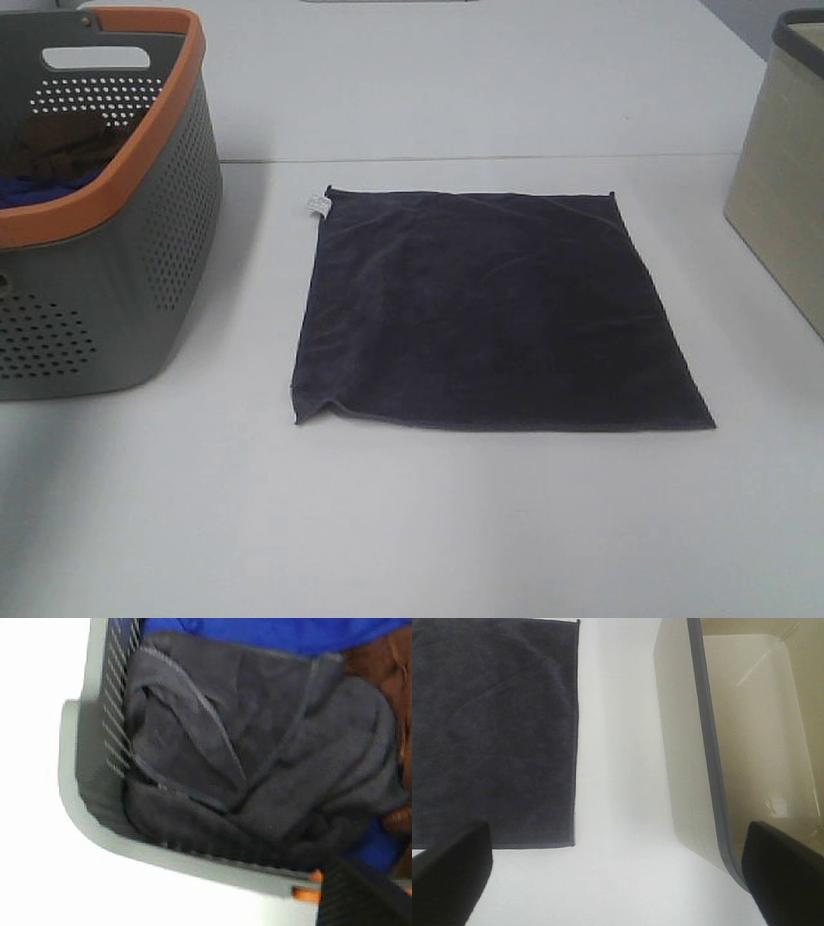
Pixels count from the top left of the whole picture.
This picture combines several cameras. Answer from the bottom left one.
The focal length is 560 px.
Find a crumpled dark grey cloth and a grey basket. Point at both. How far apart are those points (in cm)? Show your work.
Crumpled dark grey cloth: pixel (262, 755), depth ≈ 40.4 cm
Grey basket: pixel (86, 804), depth ≈ 27.9 cm
Gap across the image ≈ 11.8 cm
Depth gap = 40.4 - 27.9 = 12.5 cm
Distance = √(gap across the image² + depth gap²) = √(11.8² + 12.5²) = 17.2 cm
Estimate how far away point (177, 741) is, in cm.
39.8
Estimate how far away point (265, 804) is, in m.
0.371
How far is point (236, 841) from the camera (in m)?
0.363
